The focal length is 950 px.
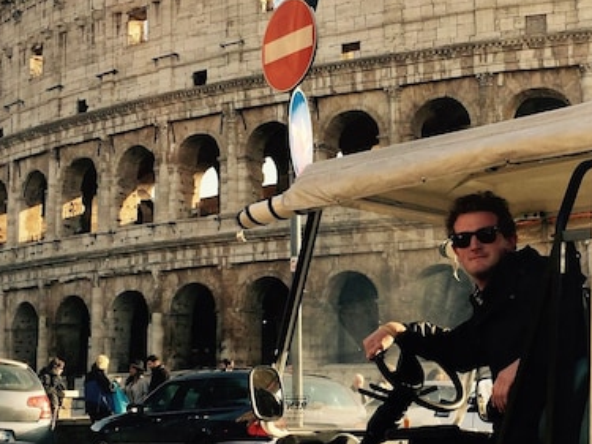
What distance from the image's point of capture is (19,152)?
35.8m

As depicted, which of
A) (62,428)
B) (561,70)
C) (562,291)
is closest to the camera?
(562,291)

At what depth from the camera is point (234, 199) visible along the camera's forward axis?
94.3ft

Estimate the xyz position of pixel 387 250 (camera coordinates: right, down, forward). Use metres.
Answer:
(0.39, 0.12, 3.99)

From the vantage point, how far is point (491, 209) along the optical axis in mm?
3418

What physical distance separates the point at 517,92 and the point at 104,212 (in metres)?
14.4

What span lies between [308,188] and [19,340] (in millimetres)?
33444

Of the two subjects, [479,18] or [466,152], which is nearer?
[466,152]

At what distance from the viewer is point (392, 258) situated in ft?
14.2

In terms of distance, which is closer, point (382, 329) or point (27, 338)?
point (382, 329)

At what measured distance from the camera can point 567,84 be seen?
82.6 feet

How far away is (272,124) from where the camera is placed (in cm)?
2918

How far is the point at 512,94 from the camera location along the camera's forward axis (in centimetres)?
2562

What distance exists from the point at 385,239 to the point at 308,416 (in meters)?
0.95

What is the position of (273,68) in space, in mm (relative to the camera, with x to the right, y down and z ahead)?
(-145, -1050, 6651)

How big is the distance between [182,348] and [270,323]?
398 centimetres

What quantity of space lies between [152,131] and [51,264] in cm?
620

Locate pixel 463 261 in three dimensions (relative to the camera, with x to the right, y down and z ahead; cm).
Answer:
(62, 15, 348)

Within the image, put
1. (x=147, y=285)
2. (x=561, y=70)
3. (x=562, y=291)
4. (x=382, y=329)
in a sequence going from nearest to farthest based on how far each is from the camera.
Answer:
(x=562, y=291) → (x=382, y=329) → (x=561, y=70) → (x=147, y=285)

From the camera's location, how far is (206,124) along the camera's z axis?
98.9ft

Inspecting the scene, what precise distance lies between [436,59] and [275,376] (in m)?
23.7

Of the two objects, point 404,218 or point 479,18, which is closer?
point 404,218

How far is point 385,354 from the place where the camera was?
3.55 metres
